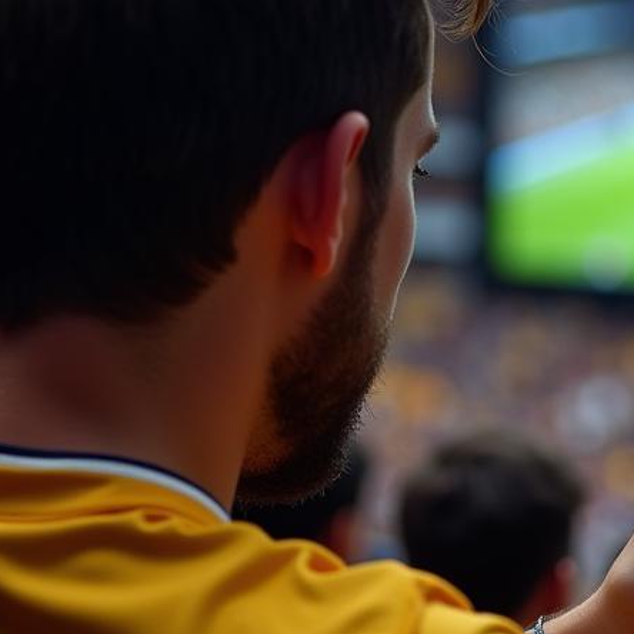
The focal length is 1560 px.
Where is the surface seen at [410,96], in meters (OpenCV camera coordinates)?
(0.06, -0.14, 1.01)

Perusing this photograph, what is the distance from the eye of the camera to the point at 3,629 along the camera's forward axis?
89 cm

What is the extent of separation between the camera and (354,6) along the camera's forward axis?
37.7 inches

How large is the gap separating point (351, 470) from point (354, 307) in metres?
2.12

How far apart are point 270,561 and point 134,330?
0.17m

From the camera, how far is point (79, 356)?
959 mm

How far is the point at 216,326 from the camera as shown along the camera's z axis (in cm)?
96

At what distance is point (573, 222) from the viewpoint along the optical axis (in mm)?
13319

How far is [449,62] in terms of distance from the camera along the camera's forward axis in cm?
1479

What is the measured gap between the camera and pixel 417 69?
101 cm

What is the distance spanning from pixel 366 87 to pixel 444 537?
1571mm

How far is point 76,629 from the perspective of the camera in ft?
2.83

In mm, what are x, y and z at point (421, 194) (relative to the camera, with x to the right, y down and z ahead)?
(1066, -1235, 15798)

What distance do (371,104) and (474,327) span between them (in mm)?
14242

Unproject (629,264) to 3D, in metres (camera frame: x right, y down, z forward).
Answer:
(2.63, -0.44, 13.00)

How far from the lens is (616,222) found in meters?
13.2
